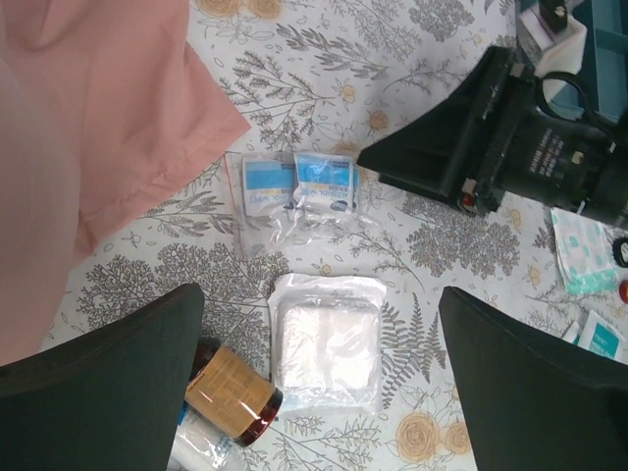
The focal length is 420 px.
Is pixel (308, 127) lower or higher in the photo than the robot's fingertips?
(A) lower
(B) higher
(B) higher
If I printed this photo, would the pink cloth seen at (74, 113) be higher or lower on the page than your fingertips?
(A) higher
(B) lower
(A) higher
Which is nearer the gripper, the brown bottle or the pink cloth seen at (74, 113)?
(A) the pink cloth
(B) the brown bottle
(B) the brown bottle
